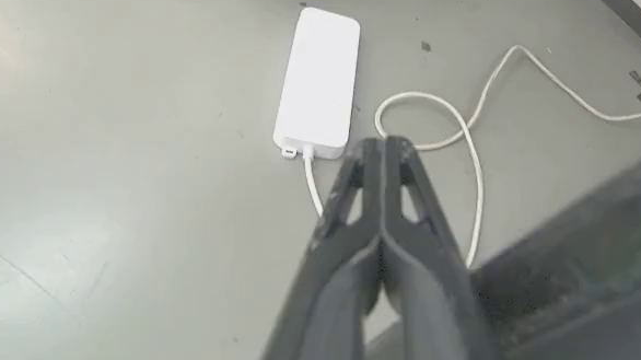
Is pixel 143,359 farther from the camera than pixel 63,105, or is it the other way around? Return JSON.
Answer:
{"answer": "pixel 63,105"}
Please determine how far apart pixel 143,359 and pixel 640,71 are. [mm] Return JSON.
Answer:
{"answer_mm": 975}
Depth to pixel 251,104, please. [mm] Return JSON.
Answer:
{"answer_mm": 746}
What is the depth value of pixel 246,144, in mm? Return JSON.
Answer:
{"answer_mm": 713}
